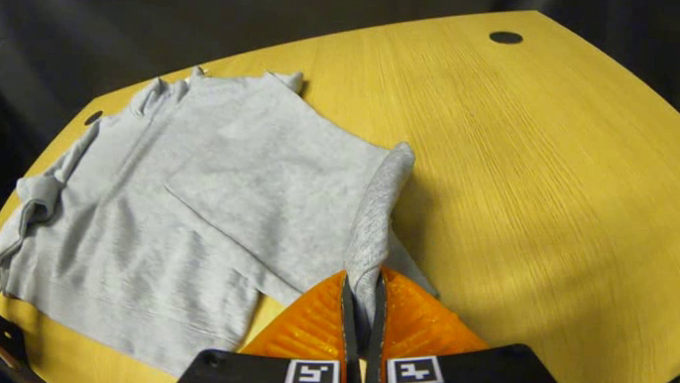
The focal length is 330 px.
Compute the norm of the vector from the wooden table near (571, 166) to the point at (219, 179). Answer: 13.3 inches.
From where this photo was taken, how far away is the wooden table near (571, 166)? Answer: 9.5 inches.
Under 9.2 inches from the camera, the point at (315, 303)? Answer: Yes.
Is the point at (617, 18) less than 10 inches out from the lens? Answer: No.
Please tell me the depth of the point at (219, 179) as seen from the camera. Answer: 11.7 inches.
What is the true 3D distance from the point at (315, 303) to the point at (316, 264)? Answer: 4.5 inches.
